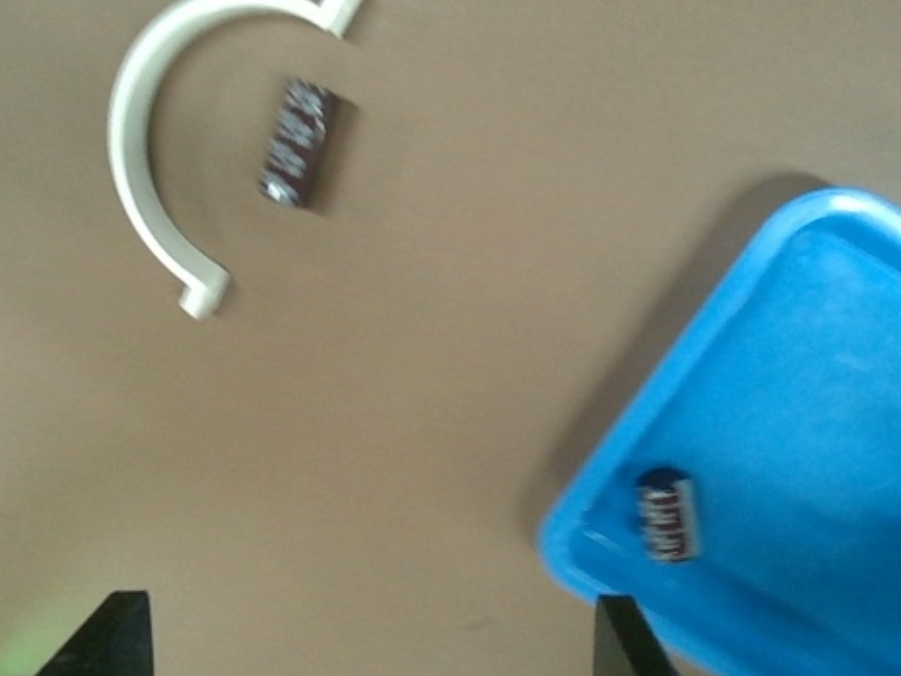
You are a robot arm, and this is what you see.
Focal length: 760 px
Measured along the approach axis, the fingertips are short of the dark brown electrolytic capacitor at (303, 123) by 0.233 m.
The distance from the camera to the white curved strip at (156, 49) comes out to 0.393 m.
Pointing the TCP at the white curved strip at (156, 49) means moving it in the image up.
